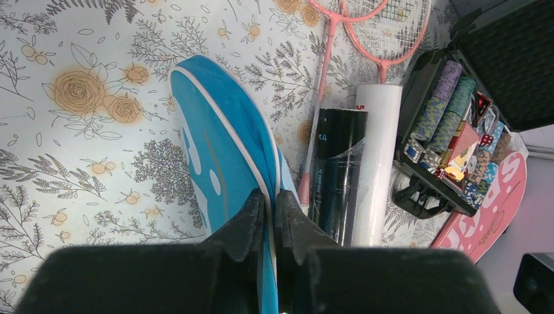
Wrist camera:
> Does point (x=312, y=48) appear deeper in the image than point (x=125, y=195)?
yes
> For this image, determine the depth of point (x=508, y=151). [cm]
70.9
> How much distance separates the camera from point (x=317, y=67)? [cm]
40.2
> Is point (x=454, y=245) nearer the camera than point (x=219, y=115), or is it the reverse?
point (x=219, y=115)
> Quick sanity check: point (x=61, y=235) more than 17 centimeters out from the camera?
yes
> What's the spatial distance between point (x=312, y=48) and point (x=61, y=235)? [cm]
37.4
